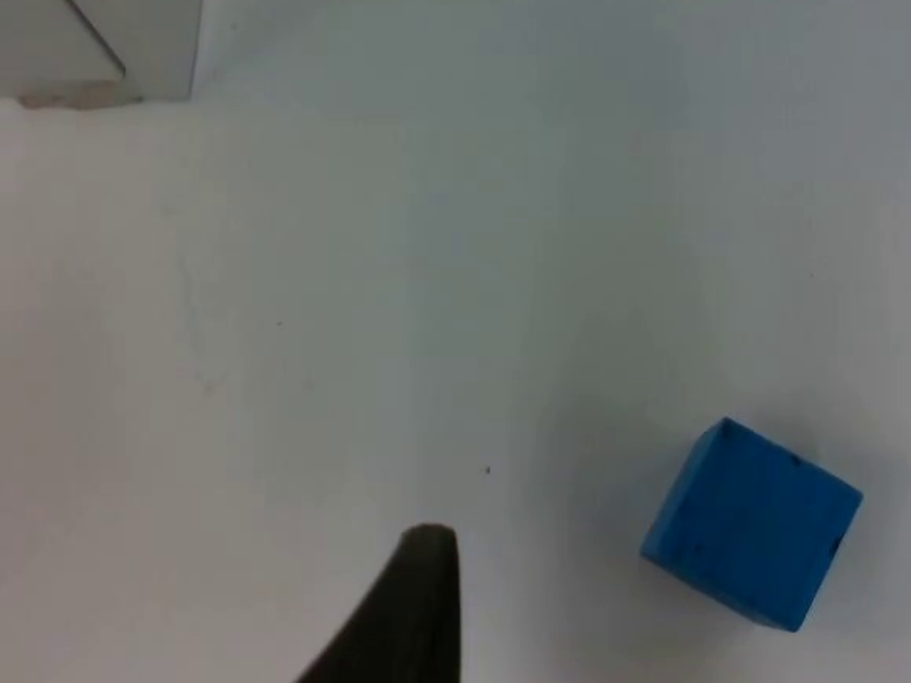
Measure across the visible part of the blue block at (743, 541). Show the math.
Real size: about 5.1 cm
Opposite edges: (714, 597), (791, 455)
Size in pixels = sqrt((791 - 714)^2 + (597 - 455)^2) = 162 px
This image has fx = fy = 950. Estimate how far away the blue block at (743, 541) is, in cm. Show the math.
Depth = focal length * real size / size in pixels = 950 * 5.1 / 162 = 29.9 cm
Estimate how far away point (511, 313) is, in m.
0.376
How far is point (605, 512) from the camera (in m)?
0.355
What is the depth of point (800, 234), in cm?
38.1
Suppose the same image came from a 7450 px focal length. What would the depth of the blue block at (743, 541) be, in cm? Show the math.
Depth = focal length * real size / size in pixels = 7450 * 5.1 / 162 = 234.5 cm
